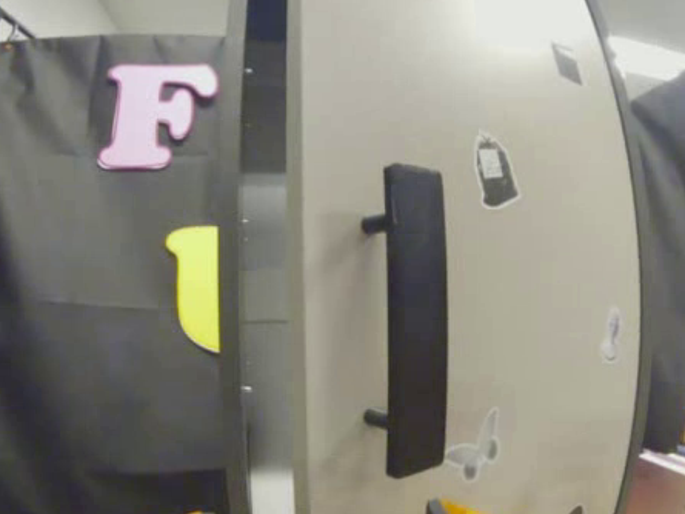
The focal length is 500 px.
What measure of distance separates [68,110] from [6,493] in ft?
3.901

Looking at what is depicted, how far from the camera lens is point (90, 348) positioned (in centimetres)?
99.8

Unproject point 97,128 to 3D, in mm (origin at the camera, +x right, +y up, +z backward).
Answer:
(-668, 404, -1191)

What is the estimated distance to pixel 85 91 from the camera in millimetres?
1196

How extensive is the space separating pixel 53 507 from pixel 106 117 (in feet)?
3.872

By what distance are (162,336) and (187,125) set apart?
64.8cm

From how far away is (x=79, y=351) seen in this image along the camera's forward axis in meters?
0.990

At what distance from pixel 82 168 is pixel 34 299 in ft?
1.338

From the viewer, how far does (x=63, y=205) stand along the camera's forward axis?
1.101 m

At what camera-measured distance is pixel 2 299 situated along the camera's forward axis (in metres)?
0.988

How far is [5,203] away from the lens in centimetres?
104.6

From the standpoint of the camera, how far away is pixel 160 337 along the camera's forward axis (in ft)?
3.400

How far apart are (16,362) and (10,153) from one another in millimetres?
640

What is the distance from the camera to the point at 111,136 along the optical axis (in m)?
1.186

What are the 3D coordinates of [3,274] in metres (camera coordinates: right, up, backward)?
(-0.830, -0.052, -1.004)

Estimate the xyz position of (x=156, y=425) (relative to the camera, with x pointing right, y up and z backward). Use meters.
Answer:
(-0.411, -0.433, -0.988)

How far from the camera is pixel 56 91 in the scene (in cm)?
117.5

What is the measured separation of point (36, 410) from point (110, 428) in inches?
7.56
